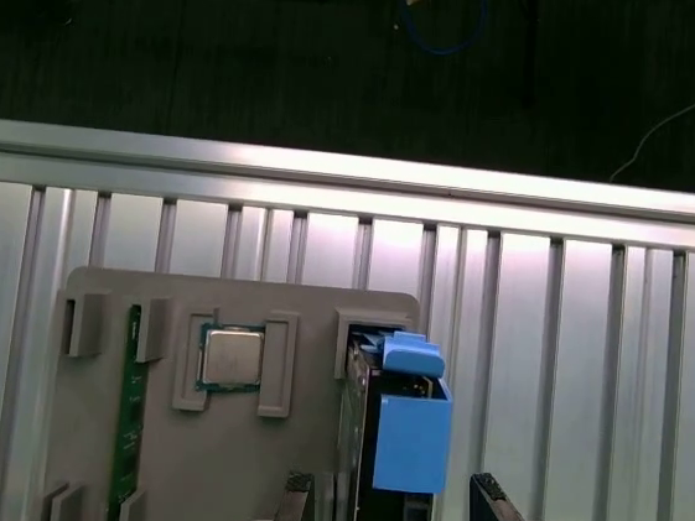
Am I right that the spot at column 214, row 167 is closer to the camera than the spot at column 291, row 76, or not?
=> yes
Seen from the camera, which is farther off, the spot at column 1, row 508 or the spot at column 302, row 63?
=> spot at column 302, row 63
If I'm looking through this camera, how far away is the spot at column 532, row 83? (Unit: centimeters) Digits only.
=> 113.5
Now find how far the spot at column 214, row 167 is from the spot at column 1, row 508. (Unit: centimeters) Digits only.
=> 23.1
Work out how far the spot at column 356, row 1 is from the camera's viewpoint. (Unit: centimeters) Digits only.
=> 114.2
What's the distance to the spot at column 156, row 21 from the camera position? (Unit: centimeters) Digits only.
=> 113.3
